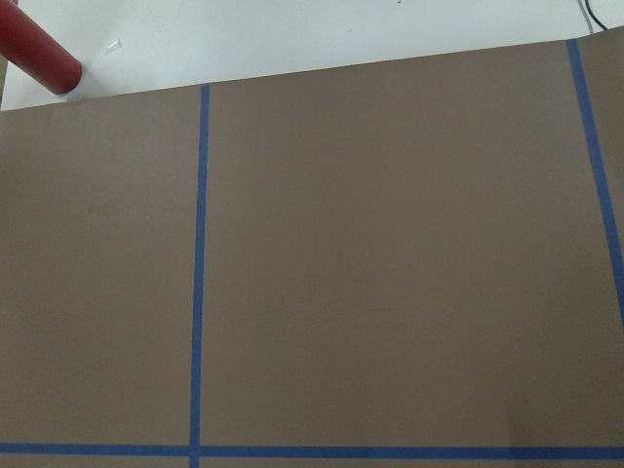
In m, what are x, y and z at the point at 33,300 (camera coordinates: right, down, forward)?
(-0.313, 0.072, 0.508)

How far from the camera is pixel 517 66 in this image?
0.47m

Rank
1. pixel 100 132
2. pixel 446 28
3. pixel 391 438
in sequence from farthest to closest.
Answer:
1. pixel 446 28
2. pixel 100 132
3. pixel 391 438

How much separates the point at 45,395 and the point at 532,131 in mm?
574

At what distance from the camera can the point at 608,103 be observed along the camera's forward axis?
44.6 centimetres

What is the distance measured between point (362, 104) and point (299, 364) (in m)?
0.28

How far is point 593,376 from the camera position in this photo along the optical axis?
15.49 inches

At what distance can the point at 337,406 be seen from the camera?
42.5cm

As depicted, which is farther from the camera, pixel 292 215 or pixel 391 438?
pixel 292 215

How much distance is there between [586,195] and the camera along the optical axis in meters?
0.43

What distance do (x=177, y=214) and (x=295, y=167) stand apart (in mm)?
141

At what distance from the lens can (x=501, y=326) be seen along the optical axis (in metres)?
0.42

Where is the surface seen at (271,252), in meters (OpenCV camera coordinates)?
(-0.043, 0.016, 0.472)

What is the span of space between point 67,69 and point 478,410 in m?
0.71

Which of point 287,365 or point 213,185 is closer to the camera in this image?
point 287,365

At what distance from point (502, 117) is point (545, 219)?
11.3 cm

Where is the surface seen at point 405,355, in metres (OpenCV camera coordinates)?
(0.087, 0.111, 0.425)

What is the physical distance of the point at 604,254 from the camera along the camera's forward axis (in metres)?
0.41

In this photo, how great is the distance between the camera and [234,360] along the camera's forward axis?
1.484 feet

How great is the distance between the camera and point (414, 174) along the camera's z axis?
46.4 centimetres

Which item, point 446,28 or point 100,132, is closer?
point 100,132

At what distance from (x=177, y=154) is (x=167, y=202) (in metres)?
0.06

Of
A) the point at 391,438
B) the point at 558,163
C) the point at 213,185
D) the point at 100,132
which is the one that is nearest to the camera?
the point at 391,438
